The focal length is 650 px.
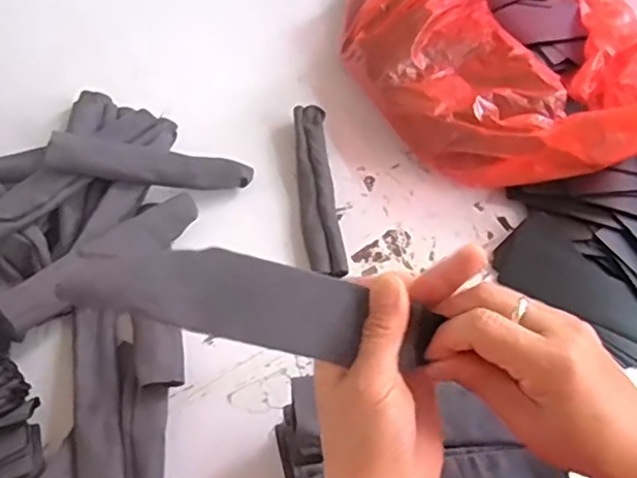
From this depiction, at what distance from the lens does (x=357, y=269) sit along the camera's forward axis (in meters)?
0.602

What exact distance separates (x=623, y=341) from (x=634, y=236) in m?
0.099

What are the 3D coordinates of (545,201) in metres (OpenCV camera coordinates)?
(0.214, -0.035, 0.614)

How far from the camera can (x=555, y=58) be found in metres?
0.697

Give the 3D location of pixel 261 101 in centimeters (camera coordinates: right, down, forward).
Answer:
(-6.2, -14.9, 70.8)

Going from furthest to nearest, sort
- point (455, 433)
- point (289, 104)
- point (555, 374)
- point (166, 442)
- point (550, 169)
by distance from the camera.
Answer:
point (289, 104), point (550, 169), point (166, 442), point (455, 433), point (555, 374)

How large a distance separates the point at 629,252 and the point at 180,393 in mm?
415

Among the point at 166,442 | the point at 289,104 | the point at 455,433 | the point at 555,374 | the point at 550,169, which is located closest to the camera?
the point at 555,374

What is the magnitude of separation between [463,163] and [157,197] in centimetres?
29.6

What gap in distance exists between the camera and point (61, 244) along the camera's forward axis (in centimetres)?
58.8

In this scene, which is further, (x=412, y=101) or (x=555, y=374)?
(x=412, y=101)

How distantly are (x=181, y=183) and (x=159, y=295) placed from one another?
325mm

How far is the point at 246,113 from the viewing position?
0.701m

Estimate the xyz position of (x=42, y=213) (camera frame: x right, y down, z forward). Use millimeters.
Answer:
(-250, -23, 592)

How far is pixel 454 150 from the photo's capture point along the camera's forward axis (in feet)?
1.995

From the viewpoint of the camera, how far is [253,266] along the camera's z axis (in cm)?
33.6

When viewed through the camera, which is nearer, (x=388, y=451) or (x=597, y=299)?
(x=388, y=451)

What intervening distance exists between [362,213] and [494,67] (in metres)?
0.196

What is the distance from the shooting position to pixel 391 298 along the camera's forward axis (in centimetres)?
34.1

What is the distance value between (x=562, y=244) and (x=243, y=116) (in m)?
0.348

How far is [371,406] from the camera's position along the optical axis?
0.320 metres

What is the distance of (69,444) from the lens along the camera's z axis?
1.685 ft

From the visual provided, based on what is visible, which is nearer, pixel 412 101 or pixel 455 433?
pixel 455 433
